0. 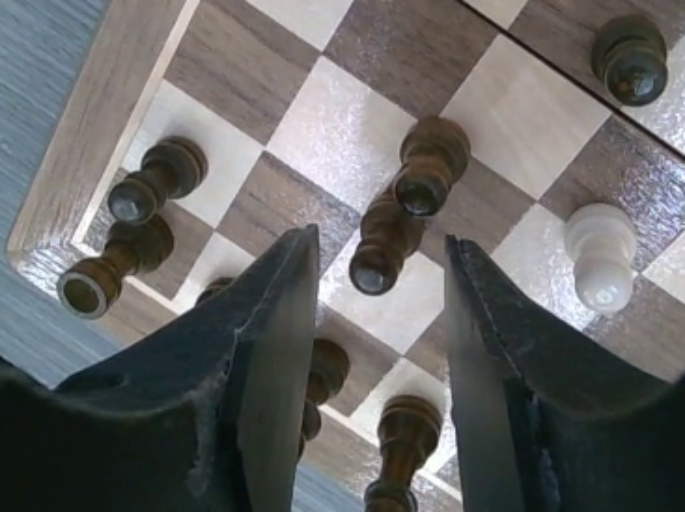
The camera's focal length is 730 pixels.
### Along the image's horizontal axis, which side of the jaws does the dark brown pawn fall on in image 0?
Left.

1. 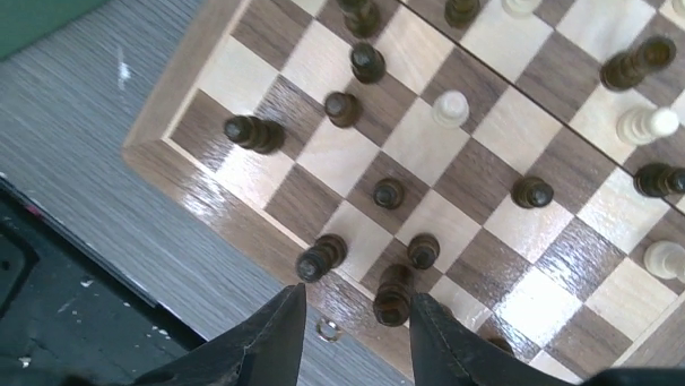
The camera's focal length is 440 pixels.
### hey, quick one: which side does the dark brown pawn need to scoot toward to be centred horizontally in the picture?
Left.

